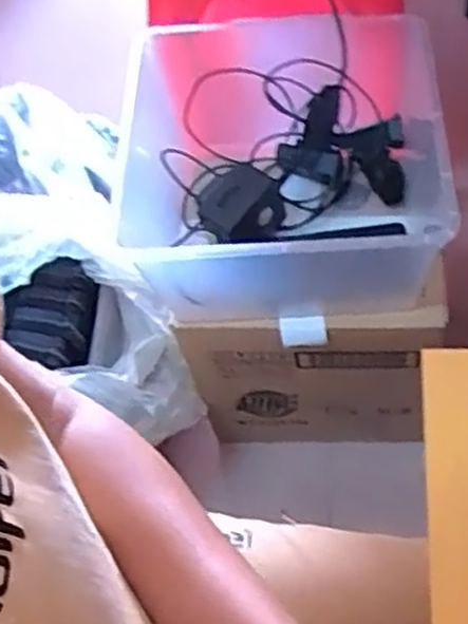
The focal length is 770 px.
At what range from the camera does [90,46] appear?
197.6 centimetres

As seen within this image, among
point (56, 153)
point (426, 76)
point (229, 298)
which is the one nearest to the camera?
point (229, 298)

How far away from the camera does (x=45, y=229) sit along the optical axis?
85.0 centimetres

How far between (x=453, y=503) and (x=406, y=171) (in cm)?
52.2

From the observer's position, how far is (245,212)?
2.680 feet

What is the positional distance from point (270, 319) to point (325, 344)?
0.063 m

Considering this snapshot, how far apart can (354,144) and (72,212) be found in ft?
1.032

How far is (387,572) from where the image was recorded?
50.0 cm

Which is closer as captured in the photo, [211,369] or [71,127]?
[211,369]

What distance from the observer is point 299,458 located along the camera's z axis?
3.466 ft

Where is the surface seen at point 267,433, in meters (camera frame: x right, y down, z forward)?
(0.046, 0.158, 1.004)

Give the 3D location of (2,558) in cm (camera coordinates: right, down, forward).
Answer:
(-7.5, 8.2, 26.6)

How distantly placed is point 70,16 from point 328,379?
57.16 inches

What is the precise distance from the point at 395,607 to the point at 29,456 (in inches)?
11.04

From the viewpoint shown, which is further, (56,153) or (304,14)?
(56,153)

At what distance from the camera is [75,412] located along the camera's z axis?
39.0 cm

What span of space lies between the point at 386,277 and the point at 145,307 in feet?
0.913

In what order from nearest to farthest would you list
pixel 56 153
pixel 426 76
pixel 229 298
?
pixel 229 298, pixel 426 76, pixel 56 153

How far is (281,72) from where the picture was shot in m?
0.828

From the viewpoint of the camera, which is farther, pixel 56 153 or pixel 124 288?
pixel 56 153

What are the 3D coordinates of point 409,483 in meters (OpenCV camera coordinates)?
(0.235, 0.229, 1.004)

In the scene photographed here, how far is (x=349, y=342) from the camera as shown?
0.793 m

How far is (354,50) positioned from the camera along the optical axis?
825 mm
